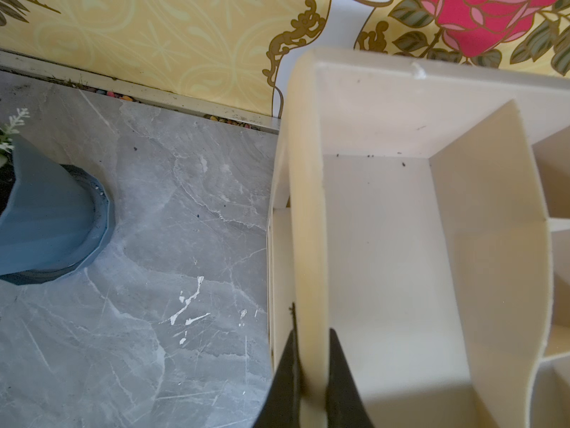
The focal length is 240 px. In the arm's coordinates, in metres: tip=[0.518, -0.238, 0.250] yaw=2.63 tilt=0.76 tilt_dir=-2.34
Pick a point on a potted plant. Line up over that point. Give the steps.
Potted plant: at (39, 210)
Spot straight below the gripper: (308, 342)
Error right in the image ≈ -0.205 m
Error up in the image ≈ 0.077 m
Image right, in the arm's axes = (cos(yaw), sin(yaw)) = (cos(2.63), sin(2.63)) = (-0.872, 0.490)
Image up, in the arm's axes = (-sin(yaw), cos(yaw)) = (-0.490, -0.872)
Move = error right × image right + error up × image up = -0.205 × (-0.872, 0.490) + 0.077 × (-0.490, -0.872) = (0.141, -0.168) m
New position = tip + move = (0.518, -0.238) + (0.141, -0.168) = (0.659, -0.406) m
Length of the move = √(0.141² + (-0.168)²) = 0.219 m
Lined up before moving (within 0.02 m)? 0.219 ≥ 0.02, so no
